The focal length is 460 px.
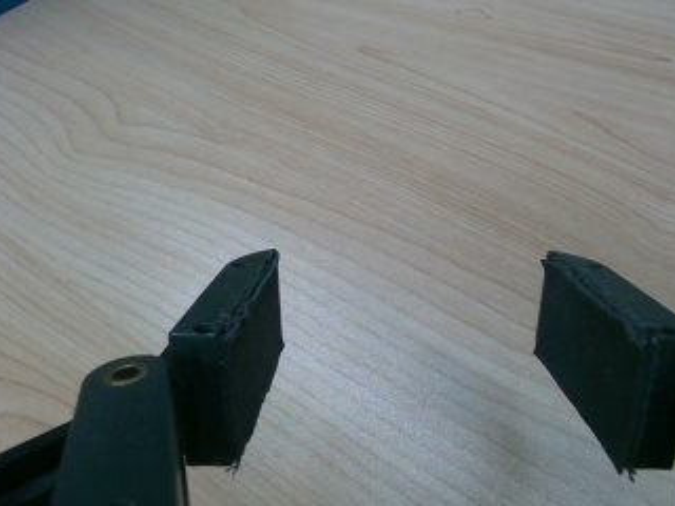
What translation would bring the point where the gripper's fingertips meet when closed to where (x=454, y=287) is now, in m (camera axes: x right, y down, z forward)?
(0.024, 0.004, 0.044)

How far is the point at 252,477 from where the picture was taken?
0.430ft

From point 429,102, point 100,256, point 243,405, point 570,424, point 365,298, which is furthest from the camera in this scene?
point 429,102

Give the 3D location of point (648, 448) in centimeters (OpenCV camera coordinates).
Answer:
(4.9, 3.1, 6.8)

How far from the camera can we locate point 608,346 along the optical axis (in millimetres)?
74

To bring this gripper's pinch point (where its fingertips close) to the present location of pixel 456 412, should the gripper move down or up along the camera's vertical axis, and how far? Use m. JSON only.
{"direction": "down", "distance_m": 0.038}

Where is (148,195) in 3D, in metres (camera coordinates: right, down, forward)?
(-0.080, -0.025, 0.201)

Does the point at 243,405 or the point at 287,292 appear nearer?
the point at 243,405

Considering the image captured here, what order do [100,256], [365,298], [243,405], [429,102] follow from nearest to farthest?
1. [243,405]
2. [365,298]
3. [100,256]
4. [429,102]

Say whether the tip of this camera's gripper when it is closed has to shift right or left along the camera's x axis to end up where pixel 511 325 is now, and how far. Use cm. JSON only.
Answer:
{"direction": "right", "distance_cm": 4.0}

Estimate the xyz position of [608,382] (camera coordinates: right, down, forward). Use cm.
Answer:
(4.6, 2.2, 7.4)

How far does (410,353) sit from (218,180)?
11.2 cm

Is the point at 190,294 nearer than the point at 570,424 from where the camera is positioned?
No

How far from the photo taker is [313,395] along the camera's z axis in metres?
0.142

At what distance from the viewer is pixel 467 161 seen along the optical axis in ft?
0.615

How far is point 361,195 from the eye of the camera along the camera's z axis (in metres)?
0.185

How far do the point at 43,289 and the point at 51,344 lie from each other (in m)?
0.026

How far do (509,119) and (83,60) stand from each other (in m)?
0.239

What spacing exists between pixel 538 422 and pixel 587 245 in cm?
6.7

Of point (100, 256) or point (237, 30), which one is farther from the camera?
point (237, 30)

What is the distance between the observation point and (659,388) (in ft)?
0.214

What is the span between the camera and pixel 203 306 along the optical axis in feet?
0.257

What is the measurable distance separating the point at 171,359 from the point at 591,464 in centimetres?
11.3

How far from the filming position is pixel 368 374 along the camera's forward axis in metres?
0.143

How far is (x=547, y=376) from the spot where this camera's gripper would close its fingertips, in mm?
59

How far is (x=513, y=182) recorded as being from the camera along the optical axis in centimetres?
17.8

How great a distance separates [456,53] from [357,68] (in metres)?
0.051
